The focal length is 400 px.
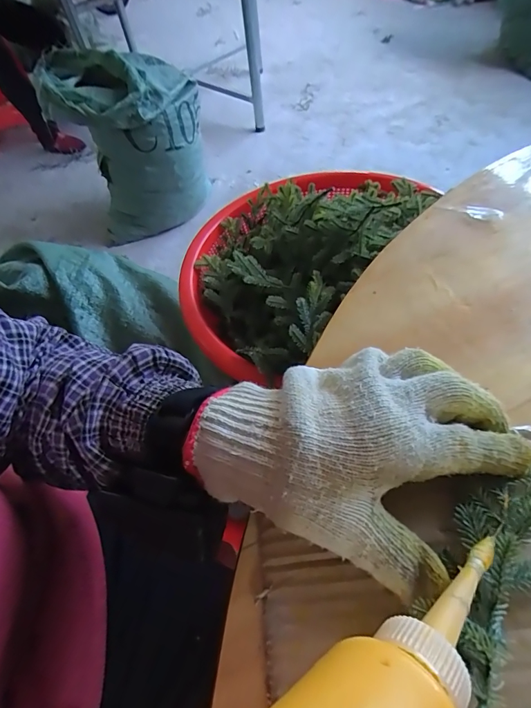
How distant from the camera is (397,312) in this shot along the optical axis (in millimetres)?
311

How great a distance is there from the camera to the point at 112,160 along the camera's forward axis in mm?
1318

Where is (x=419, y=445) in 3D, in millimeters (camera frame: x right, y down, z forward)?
(75, 45, 196)

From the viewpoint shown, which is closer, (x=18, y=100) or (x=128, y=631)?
(x=128, y=631)

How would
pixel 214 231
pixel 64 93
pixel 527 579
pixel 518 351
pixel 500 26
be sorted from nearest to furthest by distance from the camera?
1. pixel 527 579
2. pixel 518 351
3. pixel 214 231
4. pixel 64 93
5. pixel 500 26

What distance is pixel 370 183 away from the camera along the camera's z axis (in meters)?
0.640

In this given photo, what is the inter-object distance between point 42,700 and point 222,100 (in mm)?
2136

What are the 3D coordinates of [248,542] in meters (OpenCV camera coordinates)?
(-0.010, 0.107, 0.226)

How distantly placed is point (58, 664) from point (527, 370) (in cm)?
37.7

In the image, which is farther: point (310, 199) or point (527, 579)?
point (310, 199)

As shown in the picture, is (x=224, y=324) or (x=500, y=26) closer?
(x=224, y=324)

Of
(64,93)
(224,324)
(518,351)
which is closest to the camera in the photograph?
(518,351)

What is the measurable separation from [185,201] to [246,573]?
142.8 centimetres

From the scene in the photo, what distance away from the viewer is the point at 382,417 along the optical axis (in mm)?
196

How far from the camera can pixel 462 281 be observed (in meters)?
0.323

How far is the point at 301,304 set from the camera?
1.424 ft

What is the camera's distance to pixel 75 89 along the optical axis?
3.702 feet

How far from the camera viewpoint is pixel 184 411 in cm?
22.9

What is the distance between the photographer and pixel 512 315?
0.296 m

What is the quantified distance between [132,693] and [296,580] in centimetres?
21.9

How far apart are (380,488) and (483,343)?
151mm

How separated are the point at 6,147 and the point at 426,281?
237.5 cm

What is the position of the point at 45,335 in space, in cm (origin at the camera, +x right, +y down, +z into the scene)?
(-17.0, -1.4, 30.7)
